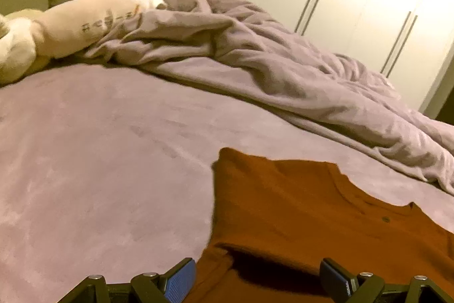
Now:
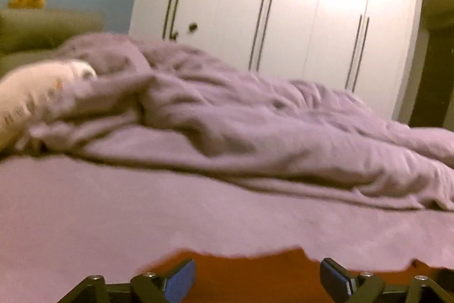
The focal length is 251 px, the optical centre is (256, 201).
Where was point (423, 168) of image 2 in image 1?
[432, 149]
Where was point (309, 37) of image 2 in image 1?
[356, 19]
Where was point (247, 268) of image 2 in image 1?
[298, 165]
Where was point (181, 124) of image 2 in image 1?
[249, 64]
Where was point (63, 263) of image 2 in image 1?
[153, 136]
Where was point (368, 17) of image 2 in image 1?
[416, 15]
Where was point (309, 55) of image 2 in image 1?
[353, 36]
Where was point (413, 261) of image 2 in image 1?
[412, 204]
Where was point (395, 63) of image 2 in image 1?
[431, 64]
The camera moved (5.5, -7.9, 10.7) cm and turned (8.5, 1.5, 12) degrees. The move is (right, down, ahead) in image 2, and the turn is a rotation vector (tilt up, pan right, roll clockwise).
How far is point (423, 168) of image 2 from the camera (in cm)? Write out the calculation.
Same point in image 1: (432, 149)
Lens distortion: too large to triangulate
Estimated depth ≈ 47.4 cm
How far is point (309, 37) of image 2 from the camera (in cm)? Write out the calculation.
Same point in image 1: (356, 19)
Lens distortion: too large to triangulate
Estimated depth ≈ 161.6 cm
